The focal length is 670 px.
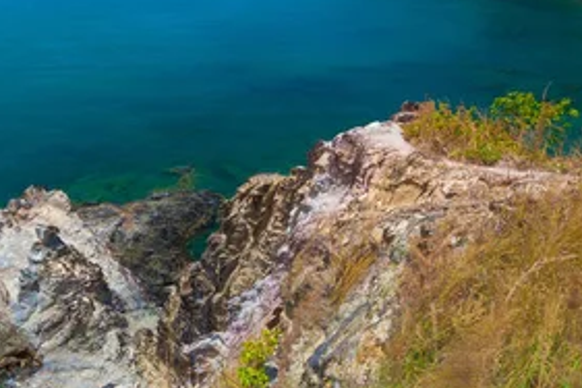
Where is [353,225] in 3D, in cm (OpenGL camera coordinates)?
(95, -48, -1124)

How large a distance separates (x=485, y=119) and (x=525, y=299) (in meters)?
7.78

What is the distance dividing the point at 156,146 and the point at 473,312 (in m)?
21.3

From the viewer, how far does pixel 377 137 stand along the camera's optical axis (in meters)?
13.5

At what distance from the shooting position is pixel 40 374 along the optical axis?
42.7ft

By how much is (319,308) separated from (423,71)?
3046 centimetres

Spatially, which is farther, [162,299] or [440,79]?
[440,79]

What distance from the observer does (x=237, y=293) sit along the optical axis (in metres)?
13.2

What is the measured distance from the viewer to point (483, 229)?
7.63 m

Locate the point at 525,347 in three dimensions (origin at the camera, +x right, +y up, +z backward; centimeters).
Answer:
(156, -103, -504)

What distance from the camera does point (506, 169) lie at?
11142 mm

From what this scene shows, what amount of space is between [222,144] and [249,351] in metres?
17.5

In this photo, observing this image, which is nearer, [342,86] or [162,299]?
[162,299]

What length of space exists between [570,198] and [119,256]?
12.3 m

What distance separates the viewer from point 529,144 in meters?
12.3

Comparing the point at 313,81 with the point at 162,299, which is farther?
the point at 313,81

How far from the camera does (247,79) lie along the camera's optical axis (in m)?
35.2

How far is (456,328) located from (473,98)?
95.2 feet

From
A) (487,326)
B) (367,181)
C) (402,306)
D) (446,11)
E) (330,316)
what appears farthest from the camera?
(446,11)

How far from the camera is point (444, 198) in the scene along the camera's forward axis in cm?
1052

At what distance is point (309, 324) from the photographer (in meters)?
8.98

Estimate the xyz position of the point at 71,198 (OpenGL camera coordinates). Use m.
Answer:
(-7.17, -0.16, -21.26)

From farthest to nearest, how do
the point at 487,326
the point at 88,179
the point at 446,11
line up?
the point at 446,11
the point at 88,179
the point at 487,326
